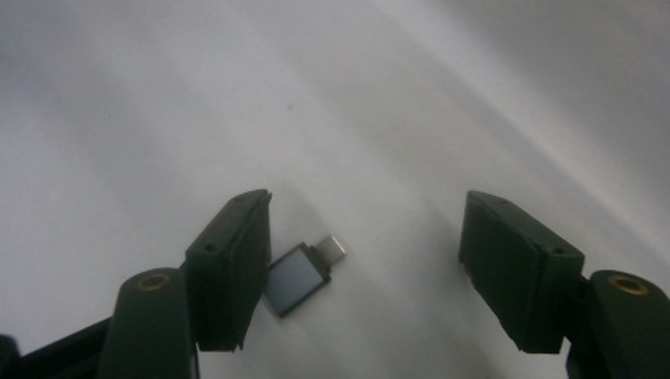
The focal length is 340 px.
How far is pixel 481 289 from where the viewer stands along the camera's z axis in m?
0.083

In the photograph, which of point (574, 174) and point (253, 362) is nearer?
point (253, 362)

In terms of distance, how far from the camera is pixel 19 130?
0.394ft

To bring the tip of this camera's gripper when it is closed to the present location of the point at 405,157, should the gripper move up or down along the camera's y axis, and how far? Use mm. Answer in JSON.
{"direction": "up", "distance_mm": 20}

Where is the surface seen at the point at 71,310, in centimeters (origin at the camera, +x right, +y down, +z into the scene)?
(-7.7, 3.5, 10.0)

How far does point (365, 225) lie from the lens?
0.110 metres

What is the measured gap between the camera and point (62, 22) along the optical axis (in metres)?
0.137

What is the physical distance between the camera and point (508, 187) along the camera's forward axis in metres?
0.115

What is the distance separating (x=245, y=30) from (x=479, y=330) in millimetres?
136

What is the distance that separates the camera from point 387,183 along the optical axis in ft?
0.378

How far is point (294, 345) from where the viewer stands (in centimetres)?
9.8

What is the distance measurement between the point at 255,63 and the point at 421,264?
95 mm

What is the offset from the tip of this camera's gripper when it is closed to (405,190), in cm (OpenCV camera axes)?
(1.5, -0.8, 0.2)

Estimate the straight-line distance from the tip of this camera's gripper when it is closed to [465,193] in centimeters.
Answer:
3.6

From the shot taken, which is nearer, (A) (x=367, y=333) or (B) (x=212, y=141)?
(A) (x=367, y=333)

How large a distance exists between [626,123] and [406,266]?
98 millimetres

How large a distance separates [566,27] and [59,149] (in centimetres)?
19.9

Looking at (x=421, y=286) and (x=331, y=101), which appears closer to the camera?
(x=421, y=286)

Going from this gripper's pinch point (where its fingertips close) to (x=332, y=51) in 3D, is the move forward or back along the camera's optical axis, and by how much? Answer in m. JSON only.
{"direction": "forward", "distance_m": 0.022}

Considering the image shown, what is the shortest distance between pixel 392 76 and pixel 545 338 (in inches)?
3.87

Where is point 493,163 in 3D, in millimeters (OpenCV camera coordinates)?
(55, -9, 118)

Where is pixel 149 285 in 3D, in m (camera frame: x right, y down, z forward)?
(-0.033, 0.017, 0.060)

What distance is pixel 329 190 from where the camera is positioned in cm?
11.4

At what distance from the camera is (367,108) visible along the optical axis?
0.411 feet

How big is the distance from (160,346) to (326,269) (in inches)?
2.27
